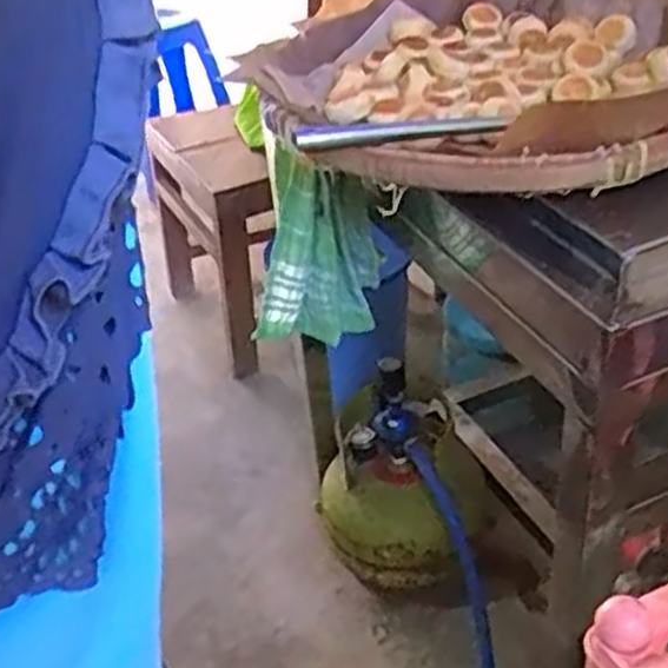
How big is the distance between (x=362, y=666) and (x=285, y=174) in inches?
29.31

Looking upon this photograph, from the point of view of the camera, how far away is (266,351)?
1.677 metres

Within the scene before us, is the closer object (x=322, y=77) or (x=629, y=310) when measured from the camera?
(x=629, y=310)

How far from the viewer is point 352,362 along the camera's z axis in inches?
51.45

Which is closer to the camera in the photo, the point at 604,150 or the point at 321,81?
the point at 604,150

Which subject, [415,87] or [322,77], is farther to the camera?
[322,77]

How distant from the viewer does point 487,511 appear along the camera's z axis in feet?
4.552

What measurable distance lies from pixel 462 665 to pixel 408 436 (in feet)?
1.050

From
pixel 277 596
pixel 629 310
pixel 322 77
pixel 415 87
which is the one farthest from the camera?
pixel 277 596

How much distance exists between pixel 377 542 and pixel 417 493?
91 mm

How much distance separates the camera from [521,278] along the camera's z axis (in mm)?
676

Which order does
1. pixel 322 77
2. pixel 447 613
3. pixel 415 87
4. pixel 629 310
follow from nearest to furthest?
pixel 629 310, pixel 415 87, pixel 322 77, pixel 447 613

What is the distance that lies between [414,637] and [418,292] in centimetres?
82.7

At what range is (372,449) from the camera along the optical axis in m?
1.277

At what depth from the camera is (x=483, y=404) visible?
1.555 meters

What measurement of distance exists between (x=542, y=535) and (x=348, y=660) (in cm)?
33.7

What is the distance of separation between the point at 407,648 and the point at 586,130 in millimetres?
869

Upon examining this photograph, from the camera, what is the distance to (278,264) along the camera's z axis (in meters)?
0.914

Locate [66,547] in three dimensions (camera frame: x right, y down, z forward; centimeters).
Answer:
(-9.2, 7.3, 30.7)

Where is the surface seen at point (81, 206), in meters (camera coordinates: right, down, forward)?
(-0.069, -0.035, 0.245)

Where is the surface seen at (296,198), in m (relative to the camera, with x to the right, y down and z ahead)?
(-0.037, -0.133, 0.873)

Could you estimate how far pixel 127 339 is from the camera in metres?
0.296

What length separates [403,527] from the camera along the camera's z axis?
1261 mm
